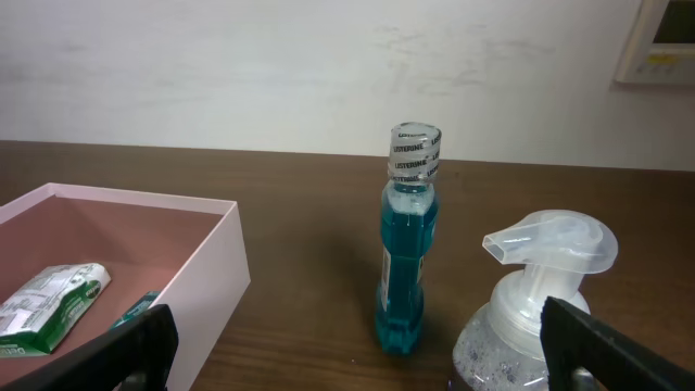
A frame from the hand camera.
For a person standing opposite the camera and facing it, which side of the blue mouthwash bottle at <408, 197> is the small bottle at <560, 242> on from their point of view, left or right?
Left.
If you removed whichever of the small bottle at <560, 242> or the blue mouthwash bottle at <408, 197> is further right in the image, which would remain?
The blue mouthwash bottle.
If a depth image from this camera shows near things brighter, would the blue mouthwash bottle at <408, 197> appear brighter than the small bottle at <560, 242>?
No.
Towing the small bottle at <560, 242> and the blue mouthwash bottle at <408, 197> away from the lens together, is the blue mouthwash bottle at <408, 197> the trailing one?
No.
